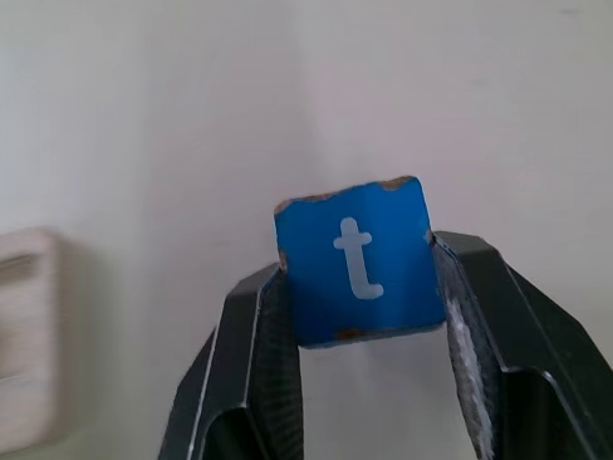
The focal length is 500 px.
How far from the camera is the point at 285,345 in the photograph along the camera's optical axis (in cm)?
8.9

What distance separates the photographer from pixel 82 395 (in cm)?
11.7

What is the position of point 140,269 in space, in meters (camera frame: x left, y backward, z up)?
(0.044, -0.131, -0.011)

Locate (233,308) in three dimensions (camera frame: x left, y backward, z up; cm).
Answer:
(1.2, -8.1, -1.3)

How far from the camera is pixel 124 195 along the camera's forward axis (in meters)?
0.141

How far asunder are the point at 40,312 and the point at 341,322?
76mm

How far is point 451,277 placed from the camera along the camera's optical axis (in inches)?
3.29

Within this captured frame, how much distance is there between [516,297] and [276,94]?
10.2 centimetres

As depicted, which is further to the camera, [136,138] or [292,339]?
[136,138]

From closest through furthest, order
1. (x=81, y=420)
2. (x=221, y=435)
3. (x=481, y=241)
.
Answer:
(x=221, y=435)
(x=481, y=241)
(x=81, y=420)

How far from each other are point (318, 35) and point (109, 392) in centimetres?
12.1

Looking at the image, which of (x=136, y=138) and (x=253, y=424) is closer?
(x=253, y=424)

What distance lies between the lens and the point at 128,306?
4.99 inches

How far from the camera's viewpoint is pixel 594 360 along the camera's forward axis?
6.4 cm

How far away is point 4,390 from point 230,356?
7.3cm

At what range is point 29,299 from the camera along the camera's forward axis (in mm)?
122

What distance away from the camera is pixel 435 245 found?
9.6 cm

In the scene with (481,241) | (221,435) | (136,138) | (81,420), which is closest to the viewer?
(221,435)

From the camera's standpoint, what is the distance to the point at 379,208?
103 mm

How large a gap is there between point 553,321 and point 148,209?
107 millimetres

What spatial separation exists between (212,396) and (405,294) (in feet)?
0.149

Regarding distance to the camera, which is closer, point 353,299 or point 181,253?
point 353,299

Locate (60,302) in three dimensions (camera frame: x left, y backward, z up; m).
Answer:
(0.062, -0.124, -0.018)
